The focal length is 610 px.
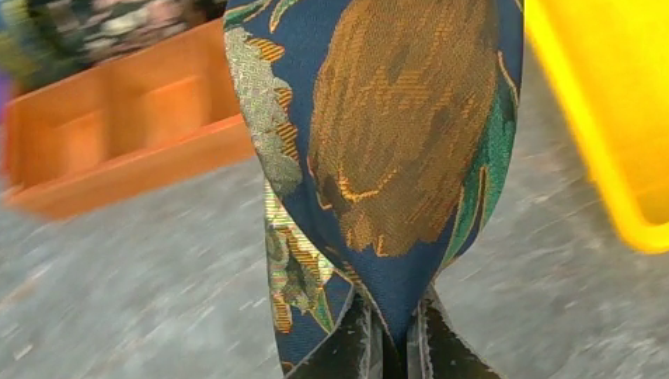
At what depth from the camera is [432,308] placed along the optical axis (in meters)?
0.119

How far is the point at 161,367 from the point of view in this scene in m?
0.436

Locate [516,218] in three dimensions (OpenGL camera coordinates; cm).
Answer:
(11.7, -1.8, -37.6)

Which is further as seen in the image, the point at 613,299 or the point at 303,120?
the point at 613,299

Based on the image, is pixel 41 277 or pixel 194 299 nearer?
pixel 194 299

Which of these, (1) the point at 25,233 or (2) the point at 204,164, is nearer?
(2) the point at 204,164

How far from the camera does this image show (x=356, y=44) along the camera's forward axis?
0.371ft

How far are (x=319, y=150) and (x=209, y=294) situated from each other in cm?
35.0

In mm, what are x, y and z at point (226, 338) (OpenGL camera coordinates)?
(-73, -104, -425)

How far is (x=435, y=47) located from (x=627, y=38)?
13.04 inches

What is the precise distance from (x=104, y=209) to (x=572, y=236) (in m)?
0.359

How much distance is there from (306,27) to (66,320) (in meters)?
0.435

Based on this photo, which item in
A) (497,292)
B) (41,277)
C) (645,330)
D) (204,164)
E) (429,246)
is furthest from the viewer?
(41,277)

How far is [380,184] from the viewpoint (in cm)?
11.0

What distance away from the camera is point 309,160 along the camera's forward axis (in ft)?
0.370

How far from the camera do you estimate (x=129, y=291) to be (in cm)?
46.9

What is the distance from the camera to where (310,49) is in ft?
0.375

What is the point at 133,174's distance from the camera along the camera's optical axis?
0.471m

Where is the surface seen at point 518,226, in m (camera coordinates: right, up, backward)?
(0.117, -0.024, -0.374)

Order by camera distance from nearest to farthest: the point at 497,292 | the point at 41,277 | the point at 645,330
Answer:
the point at 645,330
the point at 497,292
the point at 41,277

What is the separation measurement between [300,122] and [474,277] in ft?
0.934

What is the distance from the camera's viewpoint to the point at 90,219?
506 millimetres

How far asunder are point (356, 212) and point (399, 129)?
17 millimetres
